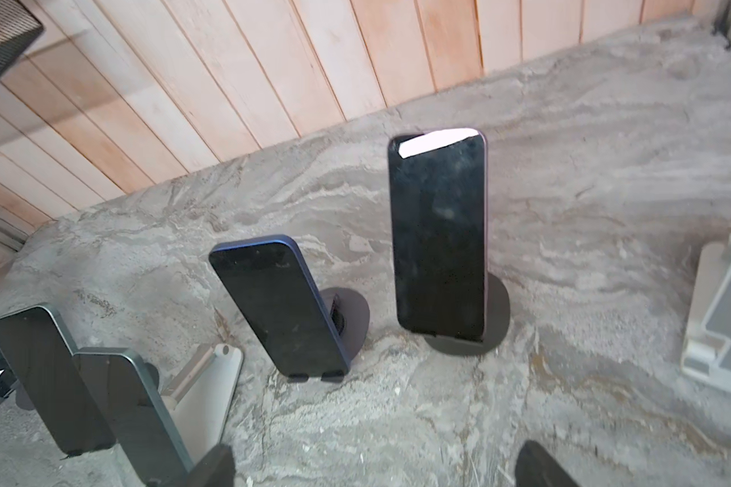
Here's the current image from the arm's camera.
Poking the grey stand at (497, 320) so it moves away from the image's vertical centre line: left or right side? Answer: left
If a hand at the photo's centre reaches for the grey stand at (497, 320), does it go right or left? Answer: right
